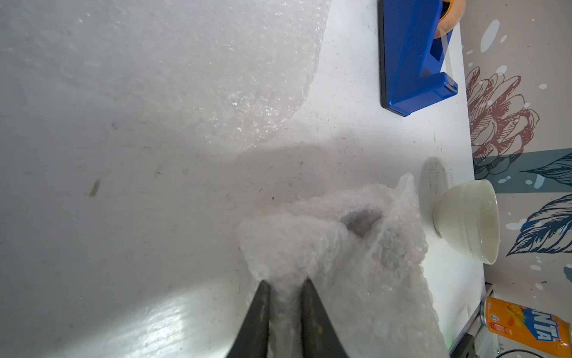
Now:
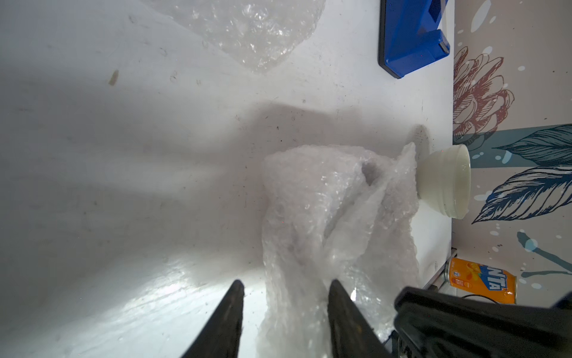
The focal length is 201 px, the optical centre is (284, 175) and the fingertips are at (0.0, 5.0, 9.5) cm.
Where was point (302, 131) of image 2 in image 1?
[301, 195]
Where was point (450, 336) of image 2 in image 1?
out of view
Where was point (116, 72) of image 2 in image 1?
[97, 182]
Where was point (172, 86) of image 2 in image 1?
[156, 182]
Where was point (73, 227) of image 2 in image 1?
out of view
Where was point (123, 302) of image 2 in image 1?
out of view
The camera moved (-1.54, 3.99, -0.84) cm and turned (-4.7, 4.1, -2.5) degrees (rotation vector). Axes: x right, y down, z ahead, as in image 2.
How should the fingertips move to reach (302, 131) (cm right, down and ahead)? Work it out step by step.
In image 1: (301, 195)
Lens distortion: small, but non-square pixels can throw off triangulation
Estimated depth ≈ 18.4 cm
Right of the camera ≈ 1.7 cm
Down from the camera ≈ -3.8 cm
Offset = (right, down, depth) - fingertips = (1.7, -3.8, 18.4) - (0.0, 5.0, 9.5) = (1.7, -8.8, 8.9) cm
If I closed now, would that point be between the fingertips? no
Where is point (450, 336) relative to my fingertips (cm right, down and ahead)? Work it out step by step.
In image 1: out of view, so can't triangulate
Estimated depth ≈ 8.7 cm
Right of the camera ≈ 7.2 cm
Down from the camera ≈ 6.6 cm
Offset = (right, down, depth) - fingertips = (7.2, 6.6, 8.7) - (0.0, 5.0, 9.5) = (7.2, 1.6, -0.8) cm
If I closed now, would that point be between the fingertips? no
